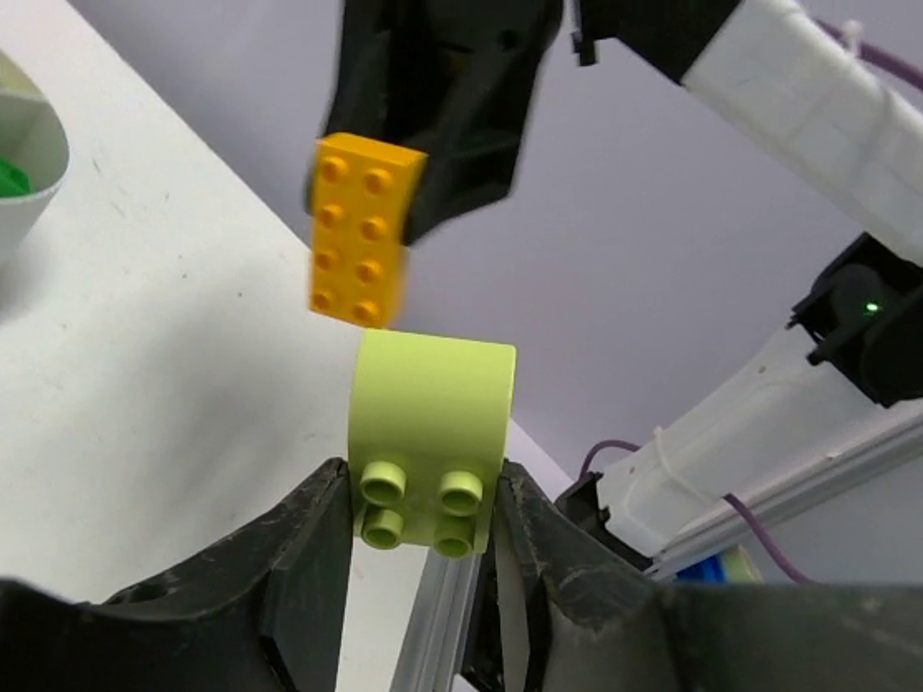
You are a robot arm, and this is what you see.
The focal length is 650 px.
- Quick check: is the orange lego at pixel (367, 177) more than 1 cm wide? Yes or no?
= Yes
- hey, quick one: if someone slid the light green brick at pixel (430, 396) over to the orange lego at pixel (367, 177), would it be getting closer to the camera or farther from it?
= farther
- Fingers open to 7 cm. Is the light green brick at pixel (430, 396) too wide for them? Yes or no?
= No
